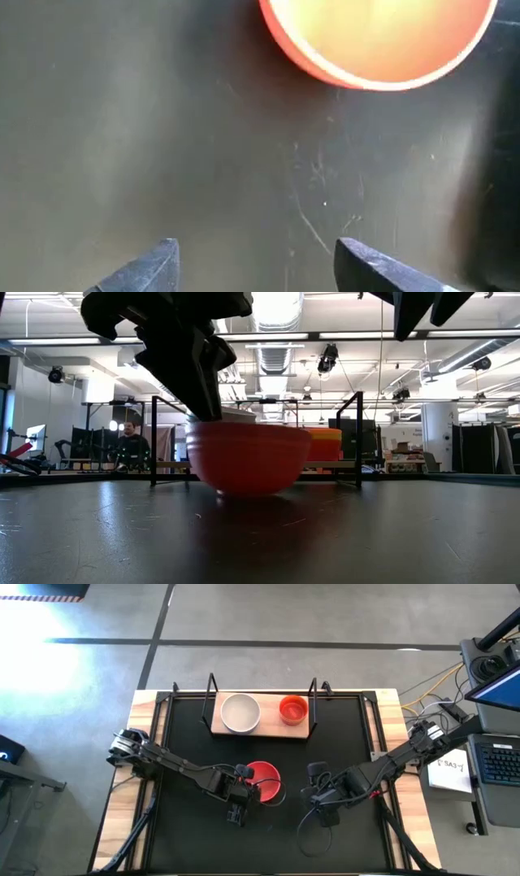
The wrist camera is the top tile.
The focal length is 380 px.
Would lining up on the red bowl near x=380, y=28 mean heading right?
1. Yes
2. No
1. Yes
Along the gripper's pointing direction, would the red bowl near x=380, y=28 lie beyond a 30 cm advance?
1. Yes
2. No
2. No
